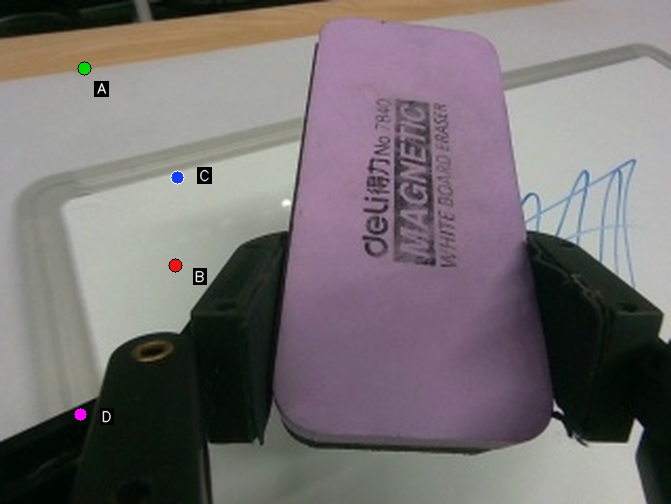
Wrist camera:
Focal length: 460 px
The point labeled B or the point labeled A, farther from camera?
The point labeled A
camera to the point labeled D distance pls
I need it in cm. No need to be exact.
7 cm
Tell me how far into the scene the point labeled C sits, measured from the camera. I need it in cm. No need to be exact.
23 cm
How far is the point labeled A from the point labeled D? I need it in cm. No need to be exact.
33 cm
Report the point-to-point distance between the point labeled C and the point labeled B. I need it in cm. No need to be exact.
5 cm
